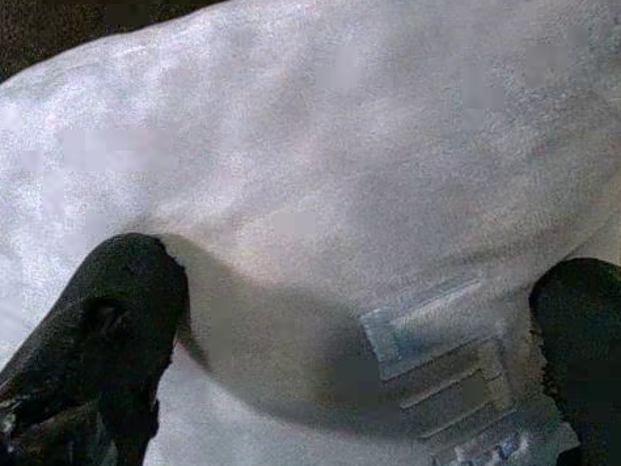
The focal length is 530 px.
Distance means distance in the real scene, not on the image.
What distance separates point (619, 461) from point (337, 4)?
78mm

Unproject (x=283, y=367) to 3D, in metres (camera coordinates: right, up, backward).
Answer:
(-0.005, -0.025, -0.100)

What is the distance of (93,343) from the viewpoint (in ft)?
0.224

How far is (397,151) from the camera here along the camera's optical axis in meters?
0.084

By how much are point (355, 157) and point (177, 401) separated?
2.45 inches

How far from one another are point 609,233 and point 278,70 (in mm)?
64

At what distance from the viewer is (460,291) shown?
92 mm

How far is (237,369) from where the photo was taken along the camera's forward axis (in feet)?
0.334

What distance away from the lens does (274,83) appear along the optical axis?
0.277 ft

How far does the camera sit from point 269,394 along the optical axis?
0.103 meters

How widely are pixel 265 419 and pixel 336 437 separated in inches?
0.57

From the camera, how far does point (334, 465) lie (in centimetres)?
10.9

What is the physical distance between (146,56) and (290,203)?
0.035m

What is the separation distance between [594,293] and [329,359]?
0.046 m

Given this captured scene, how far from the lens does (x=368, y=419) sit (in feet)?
0.336

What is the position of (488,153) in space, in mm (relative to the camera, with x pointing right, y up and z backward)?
(30, 13, -89)

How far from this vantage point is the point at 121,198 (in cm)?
10.0

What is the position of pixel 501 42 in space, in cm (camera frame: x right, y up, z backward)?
(2.9, 2.9, -7.9)
